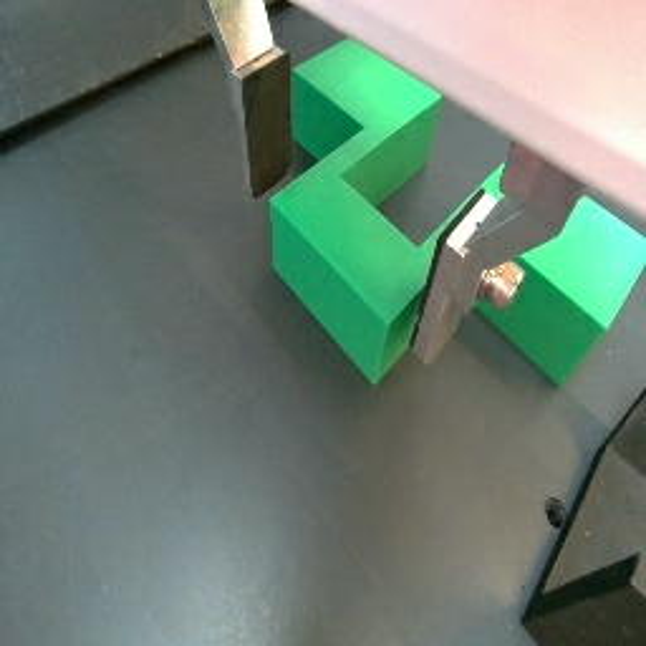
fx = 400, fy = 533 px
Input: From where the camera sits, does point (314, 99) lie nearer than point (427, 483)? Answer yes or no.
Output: no
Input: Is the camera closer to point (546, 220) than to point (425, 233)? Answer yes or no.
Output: yes
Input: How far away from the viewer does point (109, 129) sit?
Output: 21.7 cm
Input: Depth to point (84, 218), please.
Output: 18.6 cm
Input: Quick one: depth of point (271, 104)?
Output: 15.4 cm
